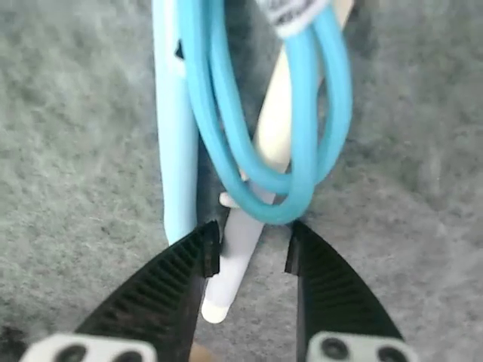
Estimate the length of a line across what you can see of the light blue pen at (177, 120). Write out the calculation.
Actual span: about 1.1 cm
Edge pixels: (157, 122), (194, 120)
Apparent span = sqrt((194 - 157)^2 + (122 - 120)^2) = 37 px
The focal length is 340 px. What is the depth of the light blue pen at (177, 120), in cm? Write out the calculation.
Depth = focal length * actual span / apparent span = 340 * 1.1 / 37 = 10.1 cm
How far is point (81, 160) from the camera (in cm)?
11.1
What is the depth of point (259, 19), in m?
0.08
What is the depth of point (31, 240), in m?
0.13
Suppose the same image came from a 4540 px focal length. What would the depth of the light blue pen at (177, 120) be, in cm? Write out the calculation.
Depth = focal length * actual span / apparent span = 4540 * 1.1 / 37 = 135.0 cm
